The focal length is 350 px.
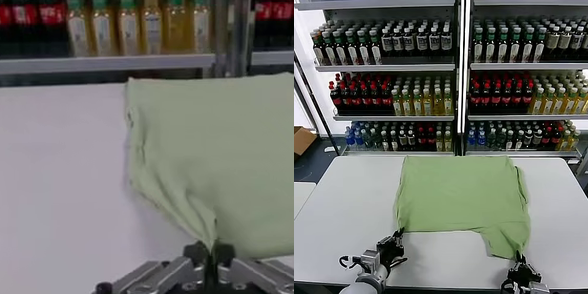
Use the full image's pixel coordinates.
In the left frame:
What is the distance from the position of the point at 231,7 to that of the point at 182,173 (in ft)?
2.54

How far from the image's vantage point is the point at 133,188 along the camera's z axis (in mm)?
314

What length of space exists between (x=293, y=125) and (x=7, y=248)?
1.089 feet

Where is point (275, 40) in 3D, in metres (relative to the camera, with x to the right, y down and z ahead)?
(0.412, -0.340, 1.089)

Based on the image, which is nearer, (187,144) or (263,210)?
(263,210)

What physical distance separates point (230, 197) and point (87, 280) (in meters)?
0.13

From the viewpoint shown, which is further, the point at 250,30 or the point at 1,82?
the point at 1,82

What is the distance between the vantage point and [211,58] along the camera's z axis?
42.12 inches

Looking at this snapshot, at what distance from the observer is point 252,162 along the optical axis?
33.7cm

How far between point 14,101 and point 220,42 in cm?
69.7

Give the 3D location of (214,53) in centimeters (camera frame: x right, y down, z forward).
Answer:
(21.1, -28.8, 107.0)

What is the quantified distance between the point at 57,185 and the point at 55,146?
0.08 metres

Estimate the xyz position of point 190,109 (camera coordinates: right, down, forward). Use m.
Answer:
(0.059, -0.049, 0.461)

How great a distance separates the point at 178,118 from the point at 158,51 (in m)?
0.69

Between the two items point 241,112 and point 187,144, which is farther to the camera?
point 241,112

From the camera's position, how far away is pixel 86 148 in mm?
387

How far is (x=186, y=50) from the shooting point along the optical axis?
108.9cm

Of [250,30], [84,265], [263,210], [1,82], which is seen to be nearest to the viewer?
[84,265]

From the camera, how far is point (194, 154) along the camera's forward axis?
0.35 meters

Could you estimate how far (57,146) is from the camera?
0.39 m

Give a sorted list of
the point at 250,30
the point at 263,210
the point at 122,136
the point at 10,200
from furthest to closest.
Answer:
the point at 250,30, the point at 122,136, the point at 10,200, the point at 263,210

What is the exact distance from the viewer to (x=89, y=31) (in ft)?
3.48

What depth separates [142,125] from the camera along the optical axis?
0.41 meters
